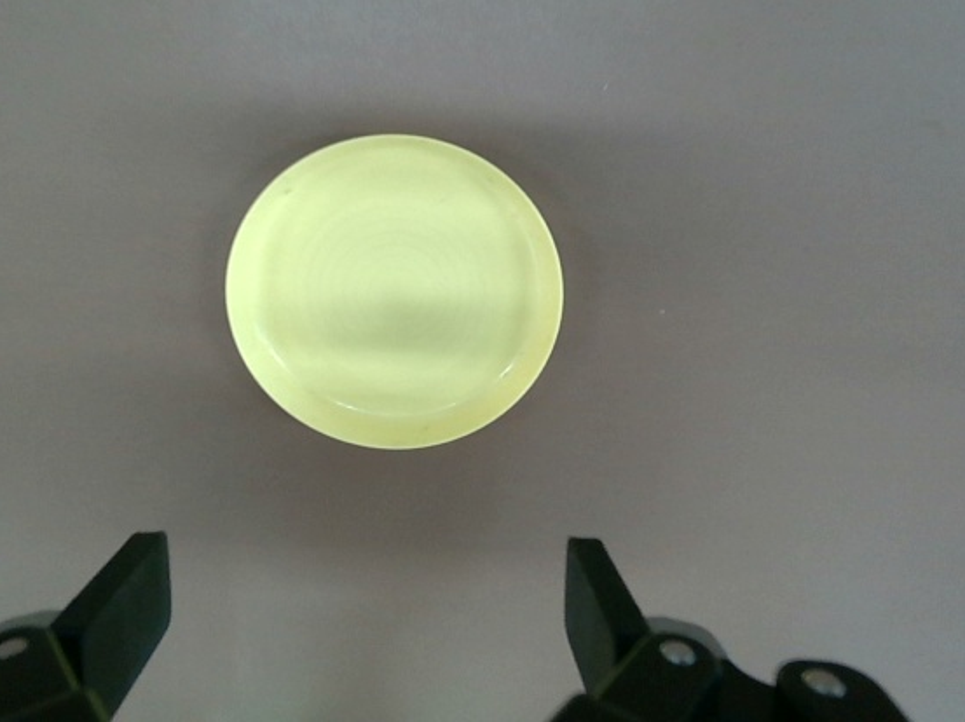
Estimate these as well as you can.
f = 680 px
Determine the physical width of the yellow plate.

0.188 metres

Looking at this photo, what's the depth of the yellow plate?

0.384 metres

